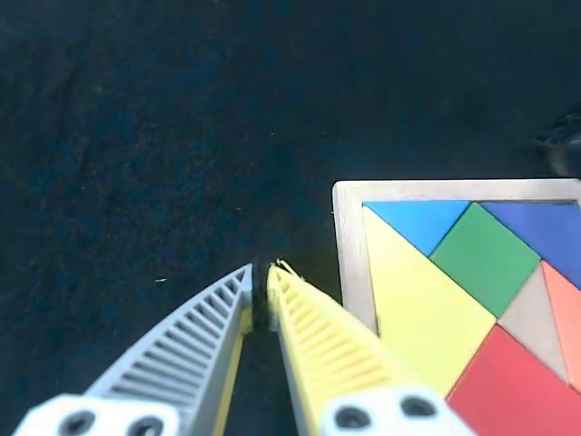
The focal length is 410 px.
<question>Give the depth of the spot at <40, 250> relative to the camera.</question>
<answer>6.4 inches</answer>
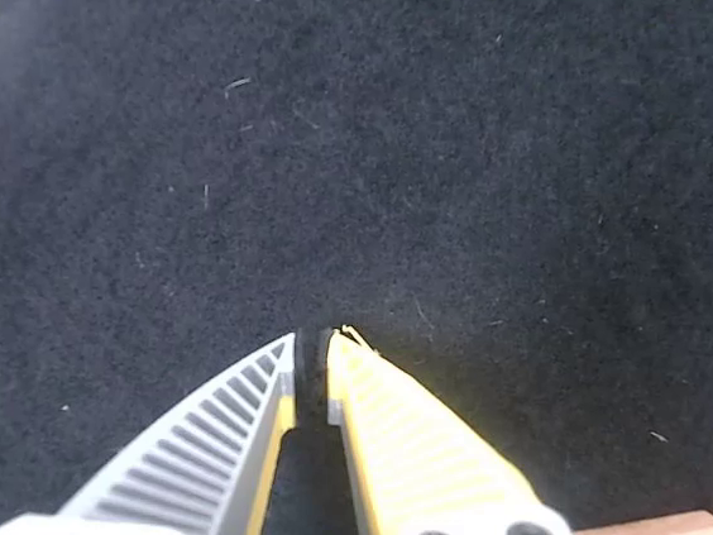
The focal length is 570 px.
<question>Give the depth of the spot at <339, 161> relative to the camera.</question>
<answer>5.2 inches</answer>
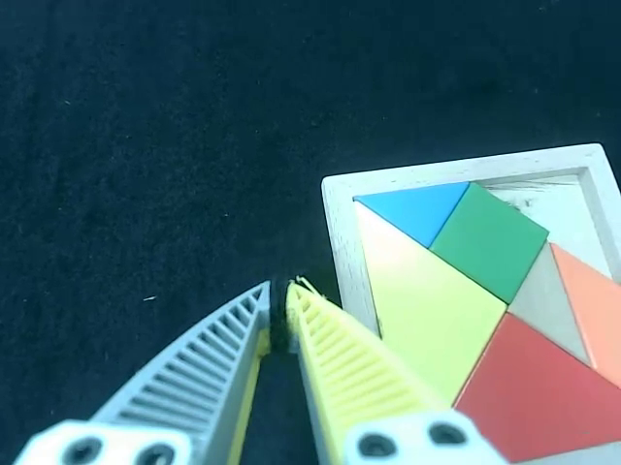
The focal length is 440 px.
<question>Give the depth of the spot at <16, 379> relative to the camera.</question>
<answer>6.1 inches</answer>
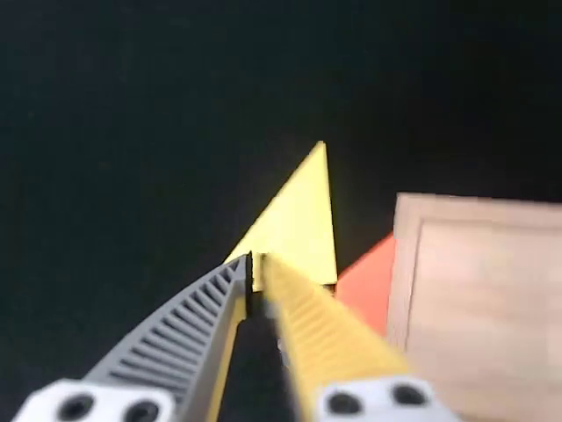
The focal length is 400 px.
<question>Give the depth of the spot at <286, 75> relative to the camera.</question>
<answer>7.4 inches</answer>
